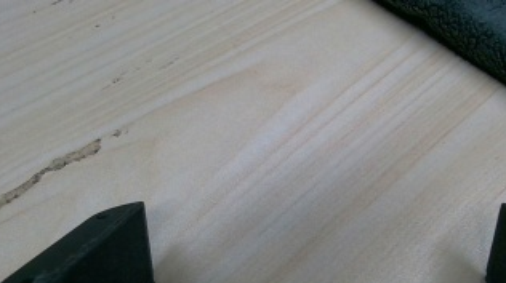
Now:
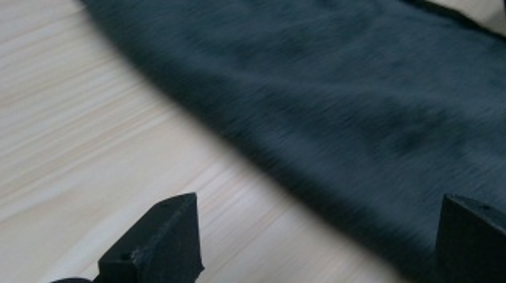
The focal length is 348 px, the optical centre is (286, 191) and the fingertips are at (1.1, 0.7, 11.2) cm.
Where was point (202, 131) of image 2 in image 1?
[383, 13]
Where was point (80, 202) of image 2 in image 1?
[271, 75]
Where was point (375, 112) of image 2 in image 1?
out of view
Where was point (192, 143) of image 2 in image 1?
[375, 23]
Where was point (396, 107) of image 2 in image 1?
out of view
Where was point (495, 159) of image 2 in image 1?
out of view
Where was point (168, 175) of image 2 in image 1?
[357, 53]
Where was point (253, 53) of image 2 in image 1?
out of view
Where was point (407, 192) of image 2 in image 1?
out of view
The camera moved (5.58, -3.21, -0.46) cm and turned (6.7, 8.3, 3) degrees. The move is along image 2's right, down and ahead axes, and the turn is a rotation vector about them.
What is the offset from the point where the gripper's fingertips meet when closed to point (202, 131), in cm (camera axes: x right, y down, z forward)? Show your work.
Match in image 1: (383, 13)
Lens distortion: small
Corrected for the turn = (383, 13) rotated by (-6.7, -8.3, -3) degrees = (319, 62)
Disparity in x = 319 - 202 = 117 px
Pixels from centre = 319 - 286 = 33 px
Depth = (focal length * move right - pixels from centre * move ahead) / disparity = (348 * 5.58 - 33 * (-0.46)) / 117 = (1941.84 - (-15.18)) / 117 = 1957.02 / 117 = 16.7 cm
Right of the camera = (x - centre x) * depth / focal length = (202 - 286) * 16.7 / 348 = -4.0 cm
Down from the camera = (y - centre y) * depth / focal length = (131 - 191) * 16.7 / 348 = -2.9 cm
Offset = (right, down, depth) - fingertips = (-4.0, -2.9, 16.7) - (1.1, 0.7, 11.2) = (-5.1, -3.6, 5.5) cm
Between the fingers? no
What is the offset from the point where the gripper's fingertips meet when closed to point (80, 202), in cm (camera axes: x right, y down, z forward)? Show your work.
Match in image 1: (271, 75)
Lens distortion: small
Corrected for the turn = (271, 75) rotated by (-6.7, -8.3, -3) degrees = (216, 119)
Disparity in x = 216 - 80 = 136 px
Pixels from centre = 216 - 286 = -70 px
Depth = (focal length * move right - pixels from centre * move ahead) / disparity = (348 * 5.58 - (-70) * (-0.46)) / 136 = (1941.84 - 32.2) / 136 = 1909.64 / 136 = 14.0 cm
Right of the camera = (x - centre x) * depth / focal length = (80 - 286) * 14.0 / 348 = -8.3 cm
Down from the camera = (y - centre y) * depth / focal length = (202 - 191) * 14.0 / 348 = 0.4 cm
Offset = (right, down, depth) - fingertips = (-8.3, 0.4, 14.0) - (1.1, 0.7, 11.2) = (-9.4, -0.3, 2.8) cm
Between the fingers? no
